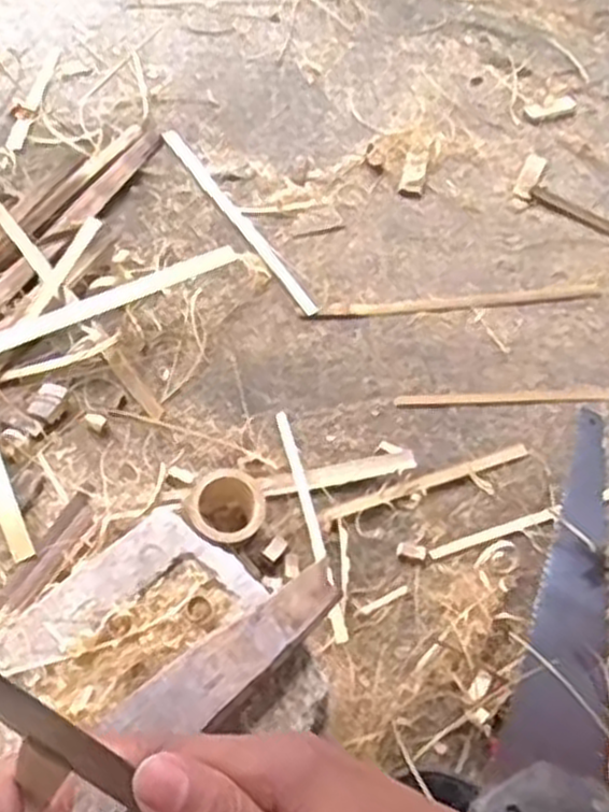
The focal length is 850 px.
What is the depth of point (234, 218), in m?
1.00
